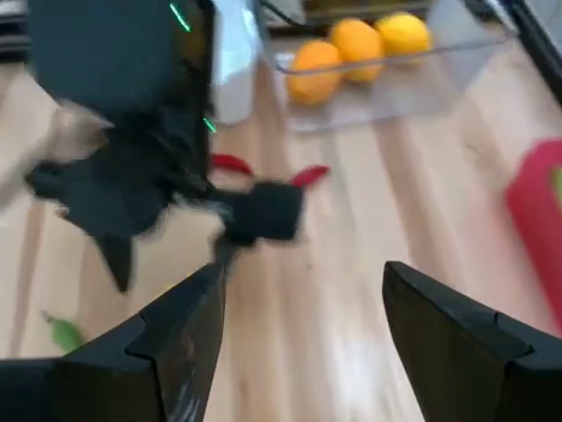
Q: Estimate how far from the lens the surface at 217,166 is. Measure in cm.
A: About 41.2 cm from the camera.
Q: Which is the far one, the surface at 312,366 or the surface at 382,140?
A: The surface at 382,140 is more distant.
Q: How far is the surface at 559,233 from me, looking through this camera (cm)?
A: The surface at 559,233 sits about 32.5 cm away.
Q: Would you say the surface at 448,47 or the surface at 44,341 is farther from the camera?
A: The surface at 448,47 sits farther back.
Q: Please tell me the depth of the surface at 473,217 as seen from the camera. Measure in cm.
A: That's 39.0 cm.
